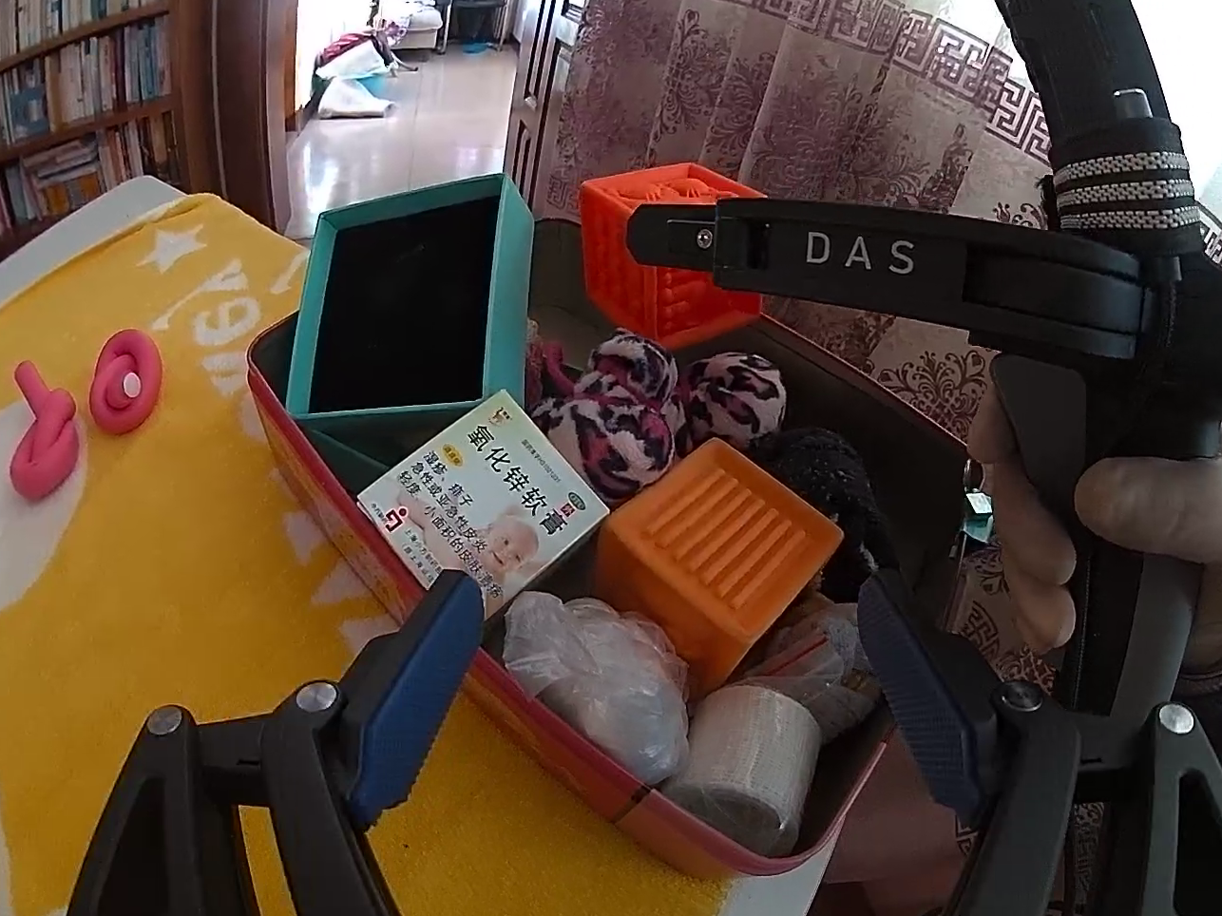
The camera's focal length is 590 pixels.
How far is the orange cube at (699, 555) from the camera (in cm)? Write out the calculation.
Physical size ≈ 5.3 cm
Edges: (632, 498), (776, 621)
Apparent size = √((776 - 632)² + (621 - 498)²) = 189 px
Depth = focal length · physical size / apparent size = 590 · 5.3 / 189 = 16.5 cm
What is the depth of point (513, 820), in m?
0.14
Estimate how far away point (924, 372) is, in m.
0.51
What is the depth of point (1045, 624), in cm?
12.1
